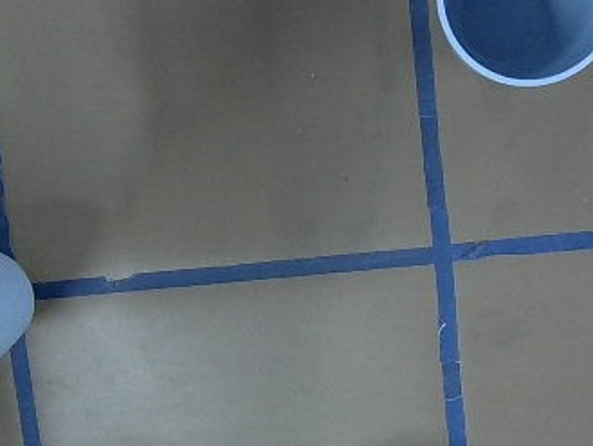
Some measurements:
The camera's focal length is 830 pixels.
Tell me the distance from the viewpoint to point <525, 324>. Answer in mm. Just the number.
458
how far is it point <525, 324> to point <170, 58>
Answer in mm. Just the number.
245
What's the range from the camera to point <170, 58>? Answer in mm. Just the number.
465
